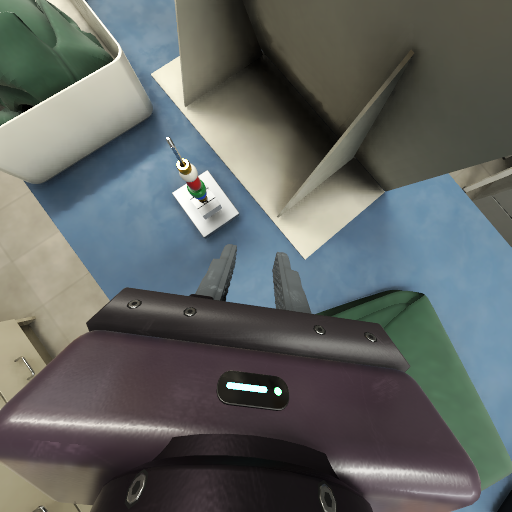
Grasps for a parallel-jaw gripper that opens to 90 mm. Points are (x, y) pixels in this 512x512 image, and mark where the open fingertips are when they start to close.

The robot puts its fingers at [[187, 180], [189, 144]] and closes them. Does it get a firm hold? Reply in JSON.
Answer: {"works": true}

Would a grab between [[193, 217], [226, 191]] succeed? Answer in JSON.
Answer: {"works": false, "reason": "misses"}

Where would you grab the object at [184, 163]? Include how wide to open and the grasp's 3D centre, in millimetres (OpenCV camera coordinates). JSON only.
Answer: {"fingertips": [[159, 172], [205, 158]], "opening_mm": 48, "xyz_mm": [-74, -91, 181]}

